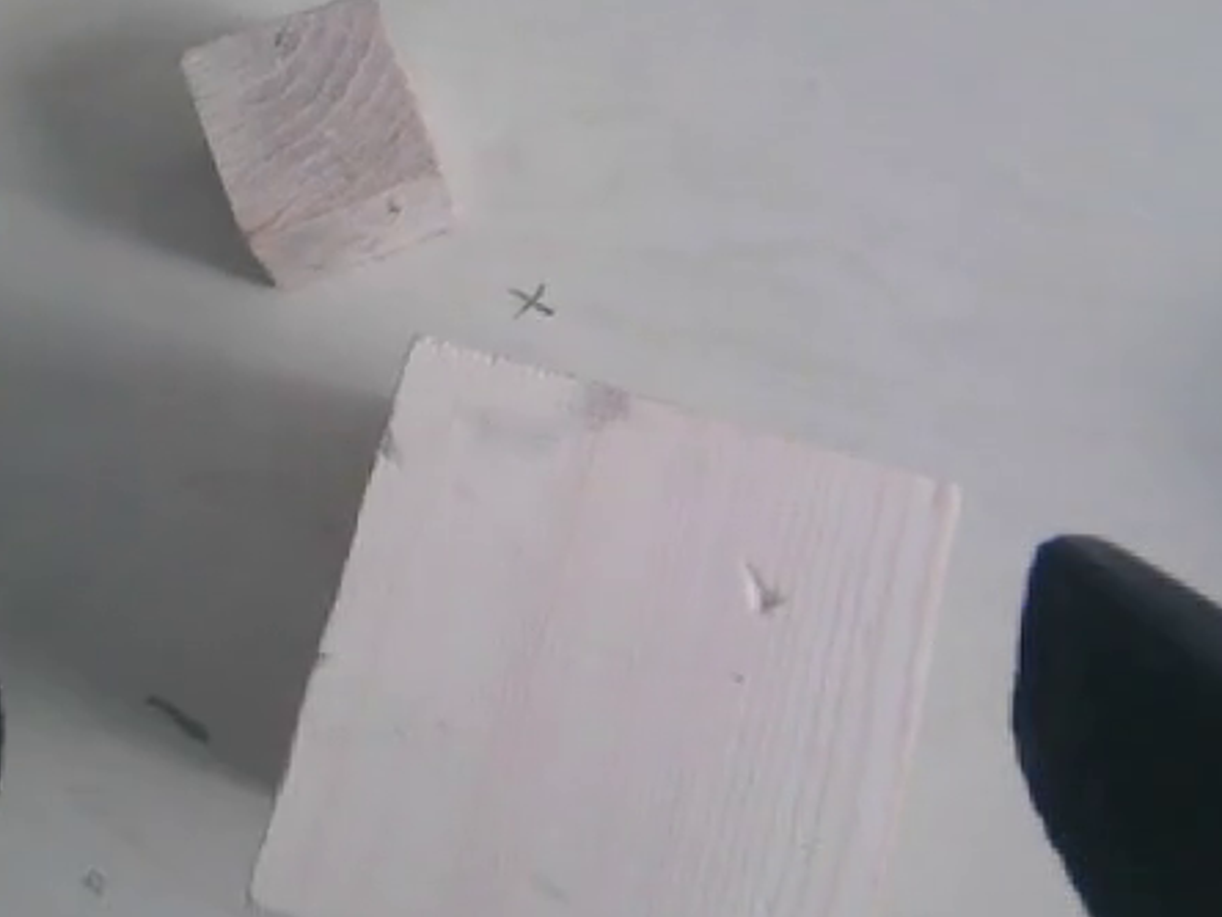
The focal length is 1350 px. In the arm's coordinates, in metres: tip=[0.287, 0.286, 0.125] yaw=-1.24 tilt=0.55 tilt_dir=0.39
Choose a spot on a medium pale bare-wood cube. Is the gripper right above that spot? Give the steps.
Medium pale bare-wood cube: at (606, 733)
Where the gripper would land: (508, 605)
Offset right in the picture ~ 0.013 m
Offset up in the picture ~ -0.016 m
Picture right, in the arm's axes = (cos(yaw), sin(yaw)) = (cos(-1.24), sin(-1.24)) = (0.325, -0.946)
Picture up, in the arm's axes = (-sin(yaw), cos(yaw)) = (0.946, 0.325)
Move = offset right * picture right + offset up * picture up = 0.013 * (0.325, -0.946) + (-0.016) * (0.946, 0.325) = (-0.011, -0.017) m
Goal = tip + move = (0.287, 0.286) + (-0.011, -0.017) = (0.276, 0.269) m
Distance to move = sqrt((-0.011)**2 + (-0.017)**2) = 0.02025 m
Lined up (within 0.02 m)? 0.02025 >= 0.02, so no
